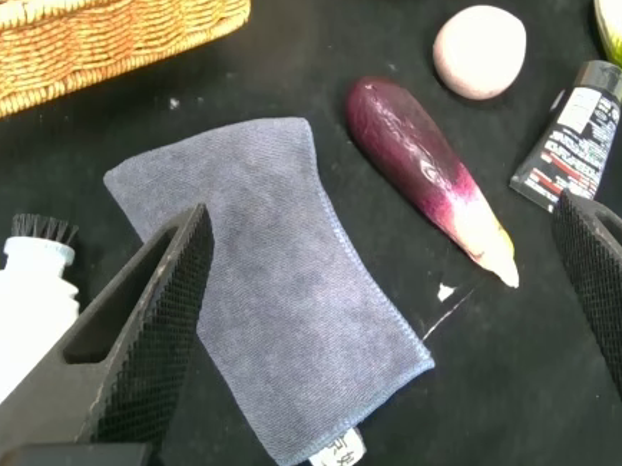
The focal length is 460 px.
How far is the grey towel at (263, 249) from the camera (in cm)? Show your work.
Physical size ~ 16.6 cm
Edges: (196, 136), (364, 417)
Size in pixels = sqrt((364 - 196)**2 + (417 - 136)**2) = 327 px
Distance from the camera = focal length * physical size / size in pixels = 460 * 16.6 / 327 = 23.4 cm
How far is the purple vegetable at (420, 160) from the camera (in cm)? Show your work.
Physical size ~ 16.1 cm
Edges: (354, 86), (515, 267)
Size in pixels = sqrt((515 - 354)**2 + (267 - 86)**2) = 242 px
Distance from the camera = focal length * physical size / size in pixels = 460 * 16.1 / 242 = 30.6 cm
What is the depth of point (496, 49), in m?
0.331
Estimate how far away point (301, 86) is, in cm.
30.9
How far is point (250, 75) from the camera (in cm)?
29.7
